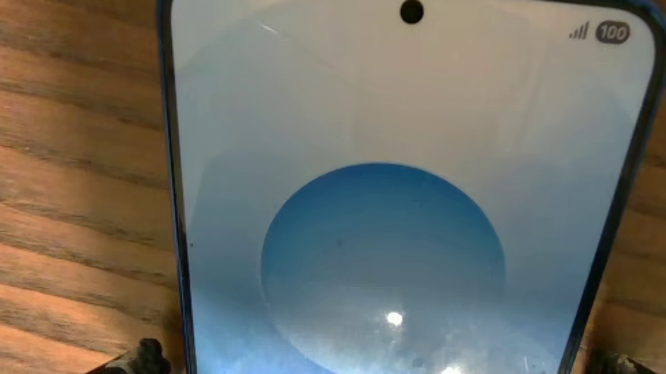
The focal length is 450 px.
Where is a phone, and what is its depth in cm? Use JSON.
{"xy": [410, 112], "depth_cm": 6.8}
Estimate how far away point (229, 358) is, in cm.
8.8
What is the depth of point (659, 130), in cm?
7.5
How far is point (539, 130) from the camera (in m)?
0.068
